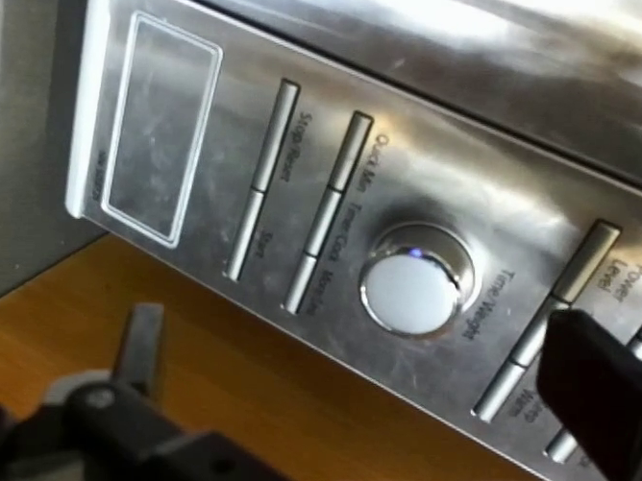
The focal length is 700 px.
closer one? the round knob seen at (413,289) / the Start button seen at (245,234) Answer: the round knob
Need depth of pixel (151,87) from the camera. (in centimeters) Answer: 21.2 cm
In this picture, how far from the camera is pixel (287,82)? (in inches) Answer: 7.6 in
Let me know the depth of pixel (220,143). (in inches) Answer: 8.2 in
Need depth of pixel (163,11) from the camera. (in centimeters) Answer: 20.0 cm
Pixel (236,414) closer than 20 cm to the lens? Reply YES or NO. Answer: NO
